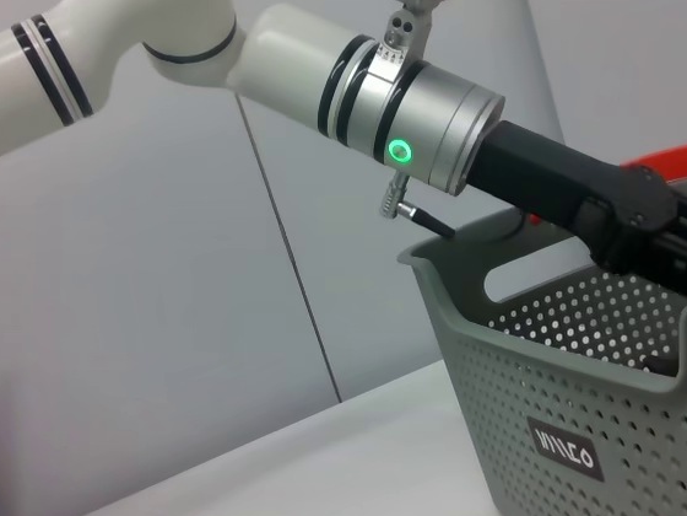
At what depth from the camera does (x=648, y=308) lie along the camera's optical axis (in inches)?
23.27

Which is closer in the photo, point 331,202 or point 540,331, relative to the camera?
point 540,331

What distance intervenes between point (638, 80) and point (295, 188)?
0.373m

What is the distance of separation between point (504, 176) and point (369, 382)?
52.5 cm

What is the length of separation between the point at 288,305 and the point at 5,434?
32.7 centimetres

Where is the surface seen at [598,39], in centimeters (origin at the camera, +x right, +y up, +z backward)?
(26.2, 22.5, -77.6)

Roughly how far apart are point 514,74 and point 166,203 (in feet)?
1.440

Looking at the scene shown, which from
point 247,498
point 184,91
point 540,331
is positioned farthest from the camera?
point 184,91

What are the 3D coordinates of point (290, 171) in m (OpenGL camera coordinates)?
(-0.061, 0.098, -0.840)

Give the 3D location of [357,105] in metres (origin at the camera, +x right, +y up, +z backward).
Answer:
(0.008, 0.085, -0.415)

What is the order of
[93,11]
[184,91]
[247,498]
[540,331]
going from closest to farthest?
[93,11] → [540,331] → [247,498] → [184,91]

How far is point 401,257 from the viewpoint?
0.500 m

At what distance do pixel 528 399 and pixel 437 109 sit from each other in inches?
6.40

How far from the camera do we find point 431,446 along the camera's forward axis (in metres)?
0.667

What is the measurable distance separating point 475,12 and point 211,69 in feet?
1.758

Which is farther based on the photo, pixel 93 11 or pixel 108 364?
pixel 108 364

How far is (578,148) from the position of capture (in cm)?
86.9

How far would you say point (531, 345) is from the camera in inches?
14.36

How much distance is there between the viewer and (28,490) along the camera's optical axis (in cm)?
79.0

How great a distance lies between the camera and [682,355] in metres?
0.268

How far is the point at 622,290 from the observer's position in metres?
0.586

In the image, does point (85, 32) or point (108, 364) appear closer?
point (85, 32)

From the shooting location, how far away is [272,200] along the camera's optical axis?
840 mm
